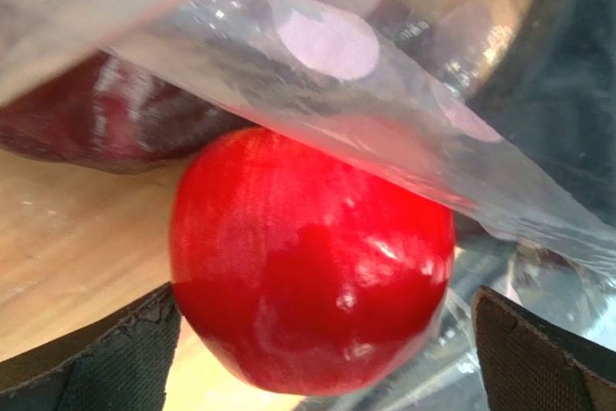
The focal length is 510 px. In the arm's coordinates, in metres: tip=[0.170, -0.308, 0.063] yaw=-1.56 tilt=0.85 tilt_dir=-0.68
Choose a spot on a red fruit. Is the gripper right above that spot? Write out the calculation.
Red fruit: at (313, 247)
Going straight down, the gripper lands at: (326, 298)
Gap right in the picture ≈ -0.019 m
Gap up in the picture ≈ 0.024 m
Picture right, in the arm's axes = (cos(yaw), sin(yaw)) = (cos(-1.56), sin(-1.56)) = (0.011, -1.000)
Picture up, in the arm's axes = (-sin(yaw), cos(yaw)) = (1.000, 0.011)
Move = gap right × picture right + gap up × picture up = -0.019 × (0.011, -1.000) + 0.024 × (1.000, 0.011) = (0.024, 0.019) m
Target = tip + move = (0.170, -0.308) + (0.024, 0.019) = (0.194, -0.289) m
Distance to move = √(0.024² + 0.019²) = 0.031 m
Lined up (within 0.02 m)? 0.031 ≥ 0.02, so no
